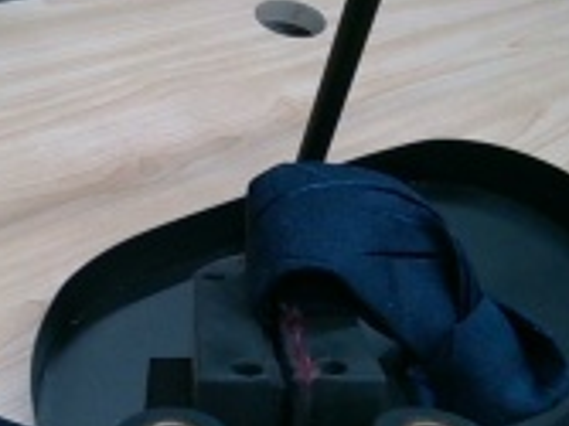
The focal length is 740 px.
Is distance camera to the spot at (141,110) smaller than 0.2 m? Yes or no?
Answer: No.
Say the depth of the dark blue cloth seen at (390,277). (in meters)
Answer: 0.098 m.
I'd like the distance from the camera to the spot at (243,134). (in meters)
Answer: 0.417 m.
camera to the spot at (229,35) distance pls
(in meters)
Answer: 0.492 m.
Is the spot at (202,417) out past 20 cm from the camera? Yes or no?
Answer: No.
